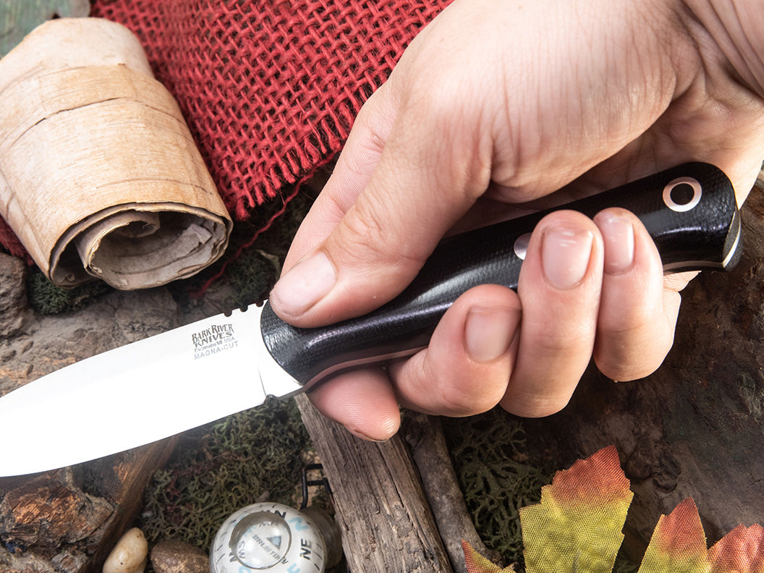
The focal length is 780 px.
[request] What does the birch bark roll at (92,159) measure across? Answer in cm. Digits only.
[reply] 5.9
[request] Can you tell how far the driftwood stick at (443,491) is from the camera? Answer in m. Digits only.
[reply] 0.215
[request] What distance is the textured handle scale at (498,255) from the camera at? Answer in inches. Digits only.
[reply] 7.1
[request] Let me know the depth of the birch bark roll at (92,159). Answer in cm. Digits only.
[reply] 21.2
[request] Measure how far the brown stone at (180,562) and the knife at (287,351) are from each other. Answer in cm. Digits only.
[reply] 7.1
